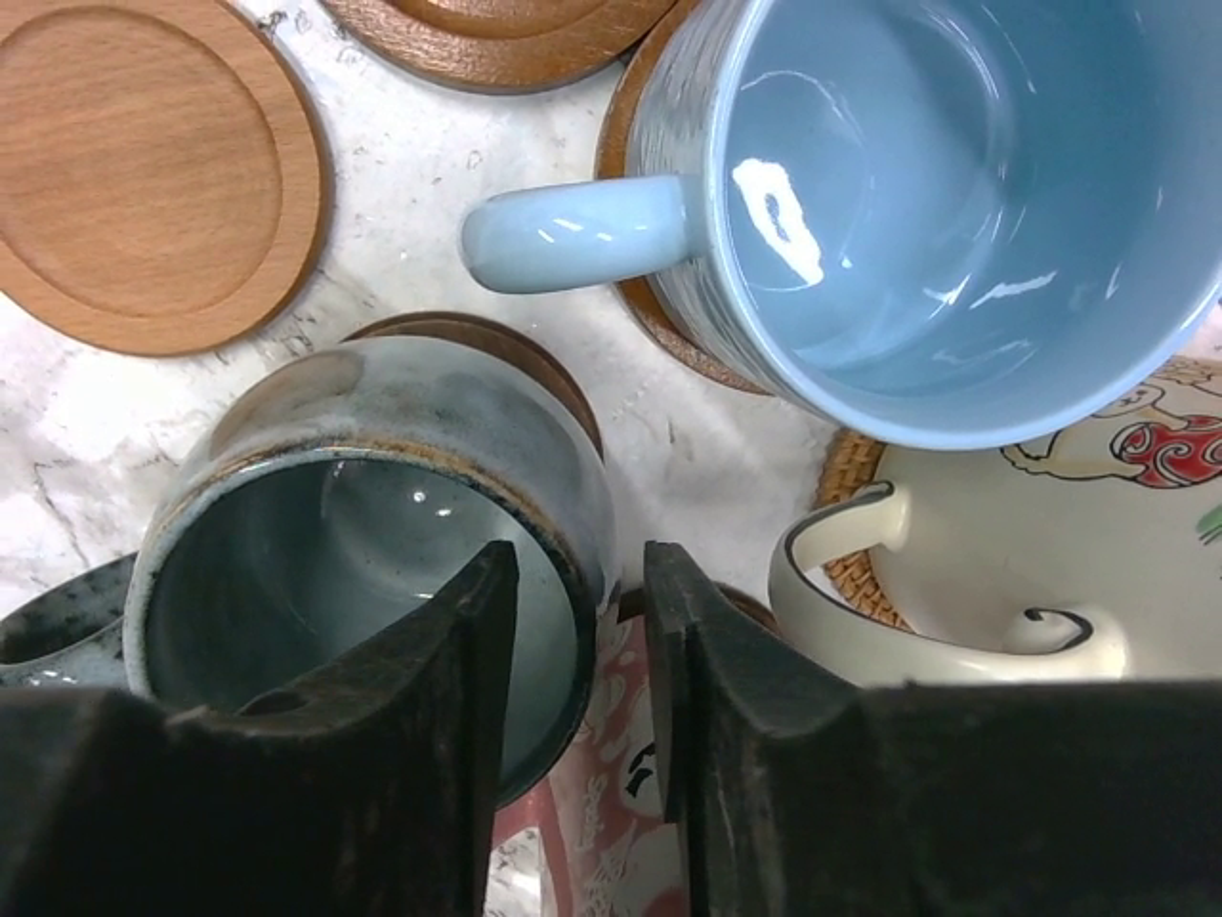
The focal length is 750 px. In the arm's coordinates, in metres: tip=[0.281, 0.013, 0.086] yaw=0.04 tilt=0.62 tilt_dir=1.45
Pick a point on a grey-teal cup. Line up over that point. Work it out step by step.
Grey-teal cup: at (396, 449)
Spot straight below the gripper: (580, 554)
Error right in the image ≈ -0.030 m
Error up in the image ≈ 0.028 m
Image right, in the arm's axes = (cos(yaw), sin(yaw)) = (cos(0.04), sin(0.04)) = (0.999, 0.040)
Image up, in the arm's axes = (-sin(yaw), cos(yaw)) = (-0.040, 0.999)
Move = error right * image right + error up * image up = -0.030 * (0.999, 0.040) + 0.028 * (-0.040, 0.999) = (-0.031, 0.027) m
Goal = tip + move = (0.281, 0.013) + (-0.031, 0.027) = (0.250, 0.040) m
Length of the move = sqrt((-0.031)^2 + 0.027^2) = 0.041 m
Lined up before the move (within 0.02 m)? 0.041 >= 0.02, so no
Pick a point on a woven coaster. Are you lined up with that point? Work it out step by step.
Woven coaster: at (850, 467)
Spot straight below the gripper: (580, 554)
Error right in the image ≈ 0.087 m
Error up in the image ≈ -0.004 m
Image right, in the arm's axes = (cos(yaw), sin(yaw)) = (cos(0.04), sin(0.04)) = (0.999, 0.040)
Image up, in the arm's axes = (-sin(yaw), cos(yaw)) = (-0.040, 0.999)
Move = error right * image right + error up * image up = 0.087 * (0.999, 0.040) + (-0.004) * (-0.040, 0.999) = (0.087, -0.001) m
Goal = tip + move = (0.281, 0.013) + (0.087, -0.001) = (0.368, 0.012) m
Length of the move = sqrt(0.087^2 + (-0.001)^2) = 0.087 m
Lined up (within 0.02 m)? 0.087 >= 0.02, so no
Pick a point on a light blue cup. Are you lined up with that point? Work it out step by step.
Light blue cup: at (927, 214)
Spot straight below the gripper: (580, 554)
Error right in the image ≈ 0.096 m
Error up in the image ≈ 0.067 m
Image right, in the arm's axes = (cos(yaw), sin(yaw)) = (cos(0.04), sin(0.04)) = (0.999, 0.040)
Image up, in the arm's axes = (-sin(yaw), cos(yaw)) = (-0.040, 0.999)
Move = error right * image right + error up * image up = 0.096 * (0.999, 0.040) + 0.067 * (-0.040, 0.999) = (0.093, 0.071) m
Goal = tip + move = (0.281, 0.013) + (0.093, 0.071) = (0.374, 0.084) m
Length of the move = sqrt(0.093^2 + 0.071^2) = 0.117 m
Lined up (within 0.02 m)? 0.117 >= 0.02, so no
